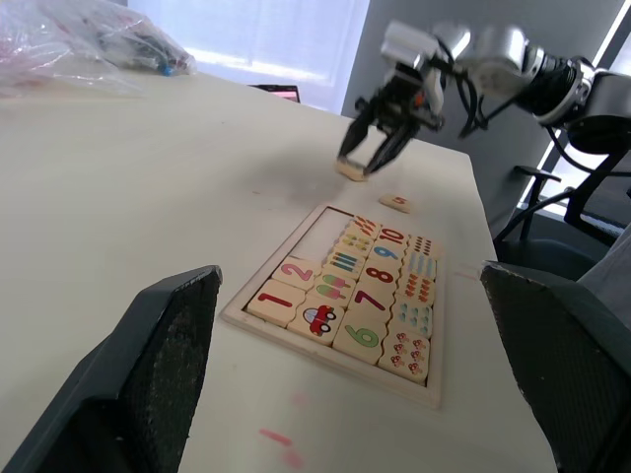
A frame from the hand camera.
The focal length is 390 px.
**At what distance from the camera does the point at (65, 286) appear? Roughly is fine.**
about 0.21 metres

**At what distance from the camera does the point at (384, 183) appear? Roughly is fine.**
about 0.49 metres

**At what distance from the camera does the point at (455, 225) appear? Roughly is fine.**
about 0.43 metres

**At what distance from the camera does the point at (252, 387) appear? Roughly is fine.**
about 0.19 metres

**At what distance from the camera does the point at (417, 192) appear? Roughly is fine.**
about 0.49 metres

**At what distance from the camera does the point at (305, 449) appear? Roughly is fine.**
about 0.17 metres

